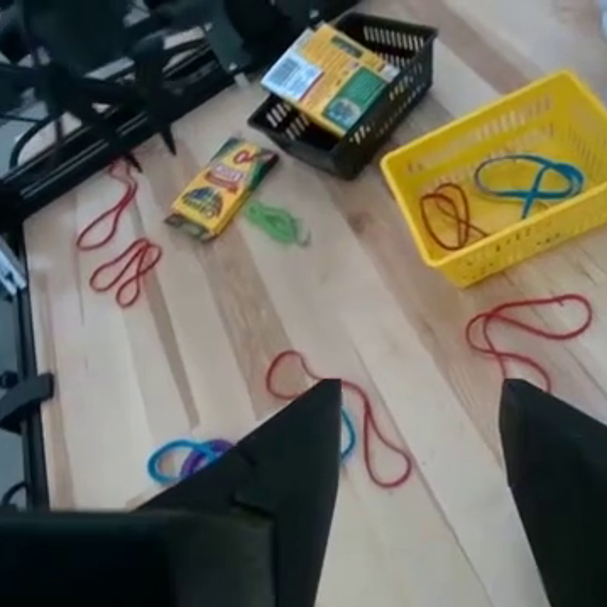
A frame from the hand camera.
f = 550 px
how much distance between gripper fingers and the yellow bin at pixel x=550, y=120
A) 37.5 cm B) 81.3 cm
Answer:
A) 37.5 cm
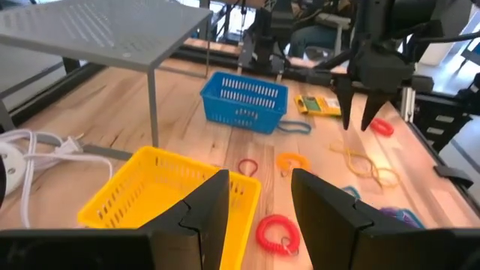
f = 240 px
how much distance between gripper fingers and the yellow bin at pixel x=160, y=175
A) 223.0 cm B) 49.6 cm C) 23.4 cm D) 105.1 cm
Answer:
C) 23.4 cm
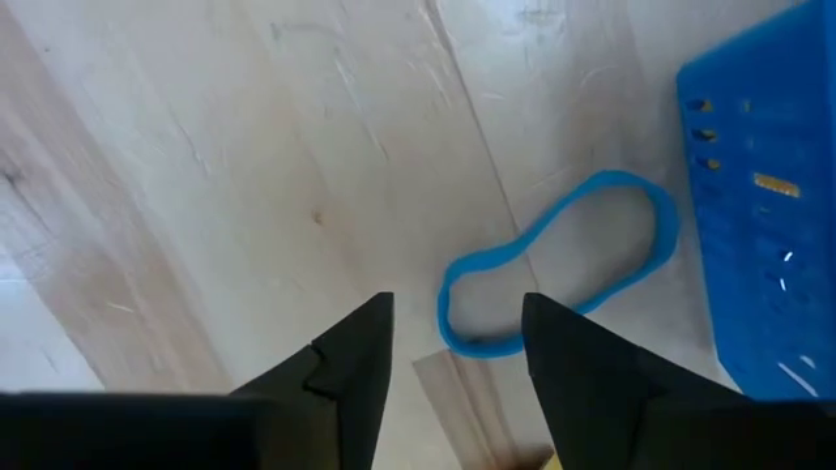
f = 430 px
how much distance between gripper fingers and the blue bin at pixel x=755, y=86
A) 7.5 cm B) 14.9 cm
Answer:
A) 7.5 cm
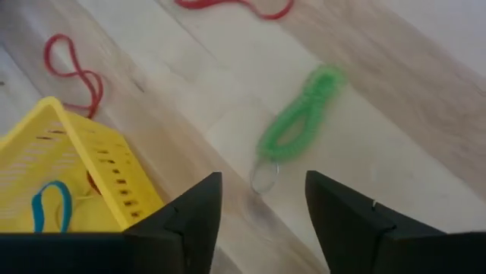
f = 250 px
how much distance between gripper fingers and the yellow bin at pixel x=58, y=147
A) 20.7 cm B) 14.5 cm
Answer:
B) 14.5 cm
